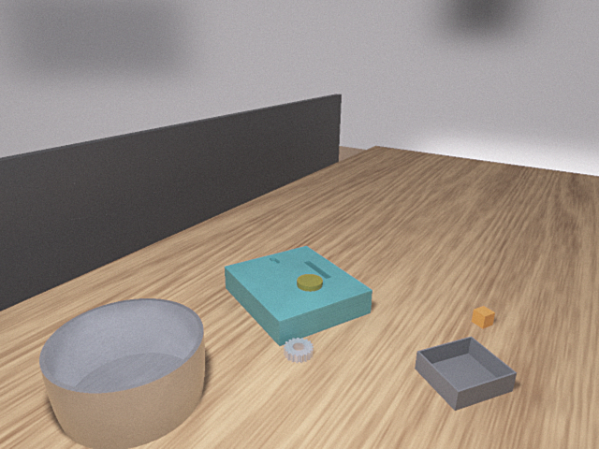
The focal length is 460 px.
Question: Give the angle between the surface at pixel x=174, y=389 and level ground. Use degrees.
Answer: 88

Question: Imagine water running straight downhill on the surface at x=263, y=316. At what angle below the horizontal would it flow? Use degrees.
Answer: 90

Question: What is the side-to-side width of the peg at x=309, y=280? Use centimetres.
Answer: 3.4

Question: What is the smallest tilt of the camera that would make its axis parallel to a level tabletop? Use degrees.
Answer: 22

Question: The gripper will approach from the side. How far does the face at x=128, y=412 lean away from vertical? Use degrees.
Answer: 2

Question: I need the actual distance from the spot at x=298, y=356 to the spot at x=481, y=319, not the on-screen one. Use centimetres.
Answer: 23.8

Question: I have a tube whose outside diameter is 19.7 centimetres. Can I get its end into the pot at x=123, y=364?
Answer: no

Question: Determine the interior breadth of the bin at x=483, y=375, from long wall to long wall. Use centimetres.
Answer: 6.2

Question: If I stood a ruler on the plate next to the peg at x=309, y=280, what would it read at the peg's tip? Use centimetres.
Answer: 0.7

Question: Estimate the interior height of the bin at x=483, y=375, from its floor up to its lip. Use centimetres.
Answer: 2.2

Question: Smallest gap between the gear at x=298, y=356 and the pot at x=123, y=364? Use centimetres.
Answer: 9.0

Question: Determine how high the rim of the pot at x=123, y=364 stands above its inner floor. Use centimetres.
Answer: 6.5

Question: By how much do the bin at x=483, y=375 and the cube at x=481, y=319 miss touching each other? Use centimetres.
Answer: 5.9

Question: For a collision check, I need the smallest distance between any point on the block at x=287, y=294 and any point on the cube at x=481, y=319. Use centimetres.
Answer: 12.7

